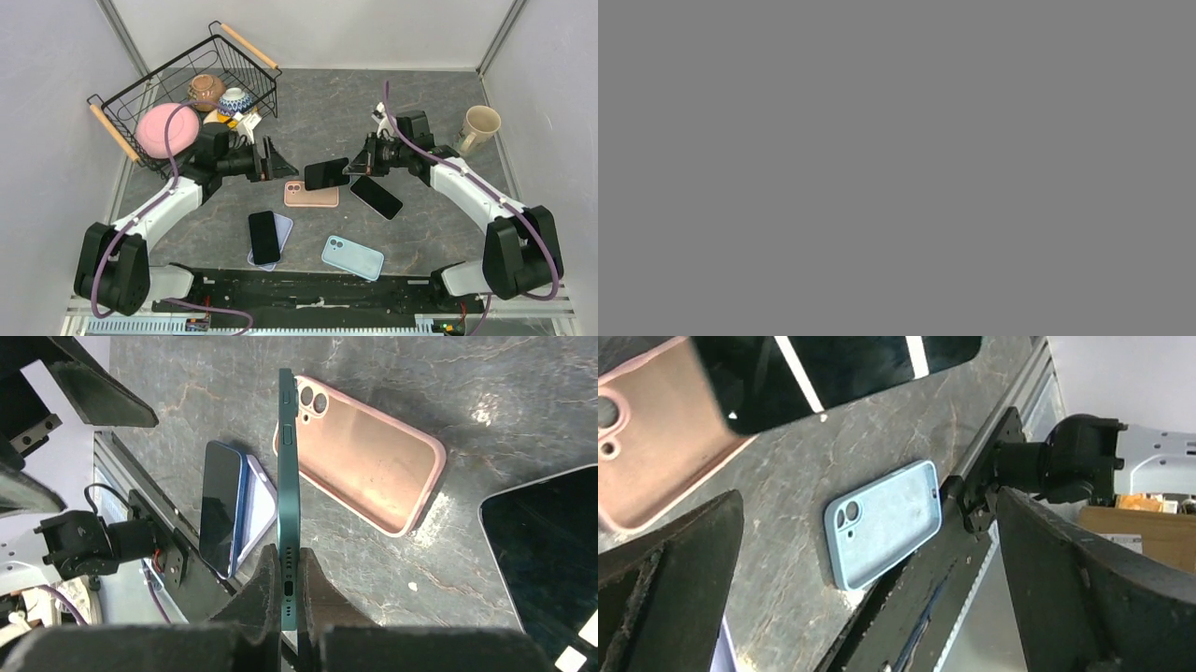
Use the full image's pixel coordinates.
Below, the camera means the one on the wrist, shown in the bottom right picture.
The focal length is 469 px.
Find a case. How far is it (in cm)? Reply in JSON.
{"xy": [640, 444], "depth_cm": 25.1}
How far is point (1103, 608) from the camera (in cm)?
8.1
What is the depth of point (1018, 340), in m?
0.69
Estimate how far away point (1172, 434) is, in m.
0.47
